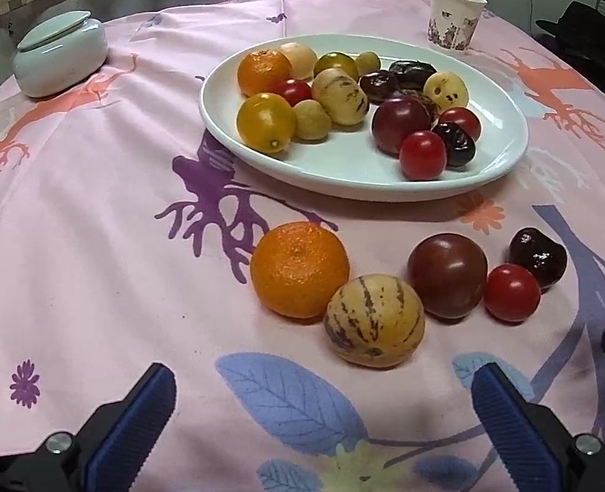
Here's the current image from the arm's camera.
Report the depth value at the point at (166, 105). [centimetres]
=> 31.0cm.
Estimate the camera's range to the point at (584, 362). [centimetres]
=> The depth is 15.0cm.
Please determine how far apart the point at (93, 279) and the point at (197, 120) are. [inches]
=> Best guess: 6.2in.
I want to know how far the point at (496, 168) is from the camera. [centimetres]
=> The camera is 19.6cm from the point at (496, 168).
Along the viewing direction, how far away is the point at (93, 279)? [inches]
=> Estimated at 7.5in.
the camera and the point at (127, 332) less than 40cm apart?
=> yes
